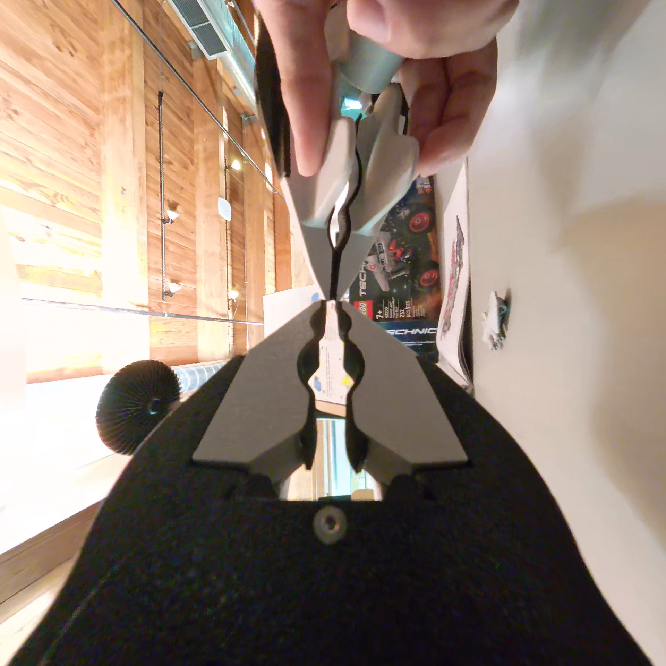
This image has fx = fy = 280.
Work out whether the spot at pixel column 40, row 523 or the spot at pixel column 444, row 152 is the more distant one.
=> The spot at pixel column 40, row 523.
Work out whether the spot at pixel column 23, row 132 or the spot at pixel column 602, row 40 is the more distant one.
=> The spot at pixel column 23, row 132.
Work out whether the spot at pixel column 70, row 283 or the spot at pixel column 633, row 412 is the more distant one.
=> The spot at pixel column 70, row 283.
